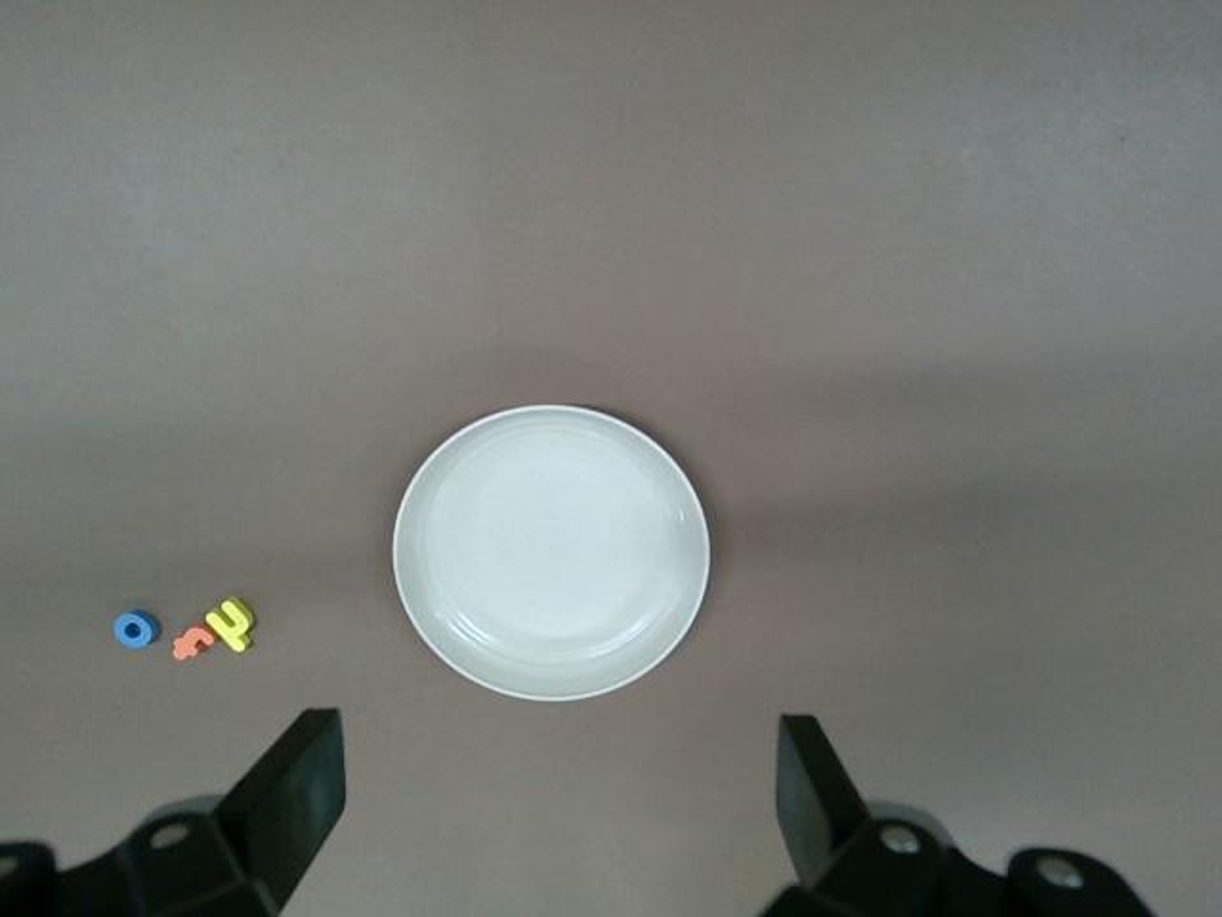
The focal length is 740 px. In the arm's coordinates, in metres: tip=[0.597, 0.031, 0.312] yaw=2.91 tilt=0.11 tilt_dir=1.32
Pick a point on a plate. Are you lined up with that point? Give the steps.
Plate: at (554, 533)
Spot straight below the gripper: (594, 446)
Offset right in the picture ≈ -0.027 m
Offset up in the picture ≈ -0.058 m
Picture right, in the arm's axes = (cos(yaw), sin(yaw)) = (cos(2.91), sin(2.91)) = (-0.973, 0.230)
Picture up, in the arm's axes = (-sin(yaw), cos(yaw)) = (-0.230, -0.973)
Move = offset right * picture right + offset up * picture up = -0.027 * (-0.973, 0.230) + (-0.058) * (-0.230, -0.973) = (0.040, 0.050) m
New position = tip + move = (0.597, 0.031) + (0.040, 0.050) = (0.637, 0.081) m
Length of the move = sqrt(0.040^2 + 0.050^2) = 0.064 m
Lined up (within 0.02 m)? 0.064 >= 0.02, so no
